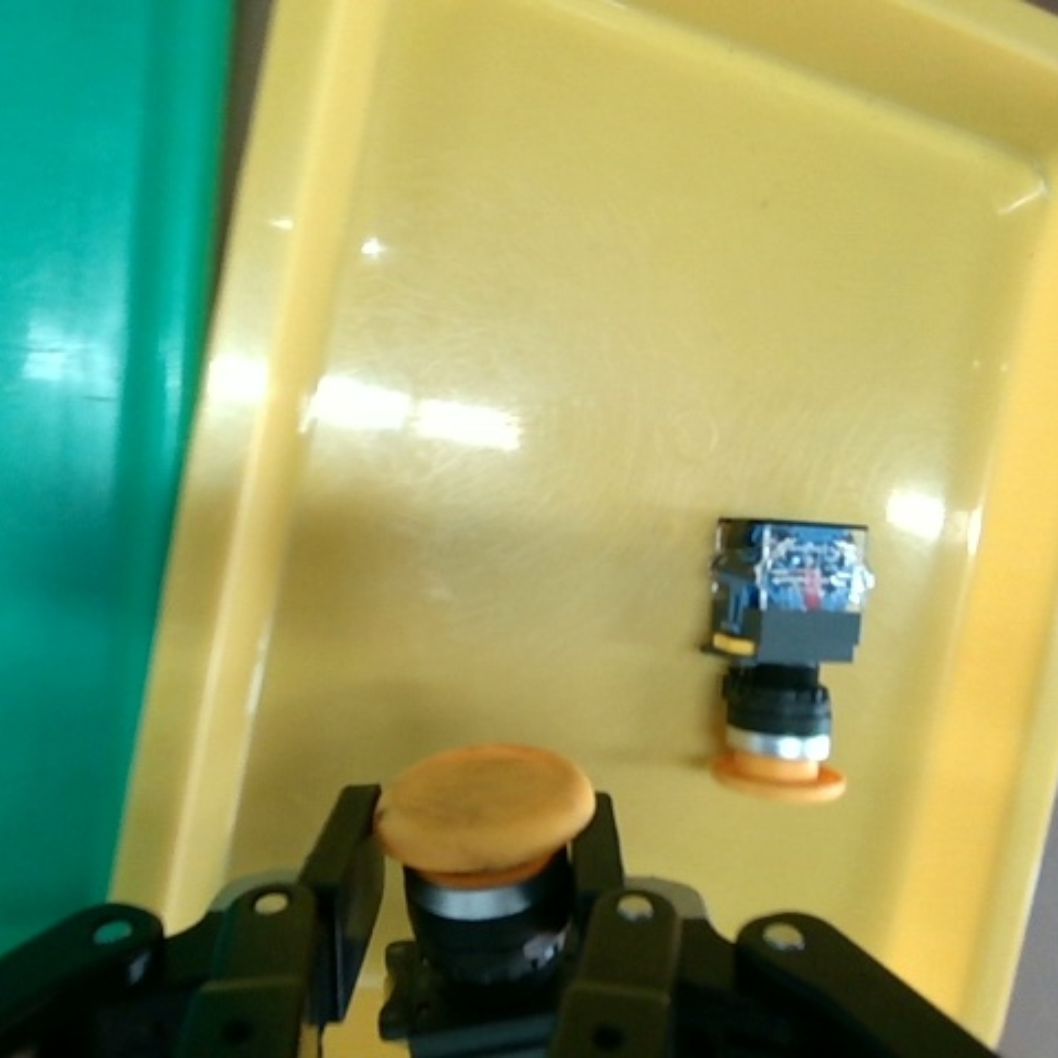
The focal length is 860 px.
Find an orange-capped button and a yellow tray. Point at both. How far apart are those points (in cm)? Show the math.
Orange-capped button: pixel (483, 812), depth ≈ 13.5 cm
Yellow tray: pixel (554, 333), depth ≈ 23.9 cm
Offset in the image plane ≈ 10.1 cm
Depth offset = 23.9 - 13.5 = 10.4 cm
Straight-line distance = √(offset in the image plane² + depth offset²) = √(10.1² + 10.4²) = 14.5 cm
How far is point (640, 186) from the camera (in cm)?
24.3
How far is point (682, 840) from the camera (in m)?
0.263
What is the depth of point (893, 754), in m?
0.281
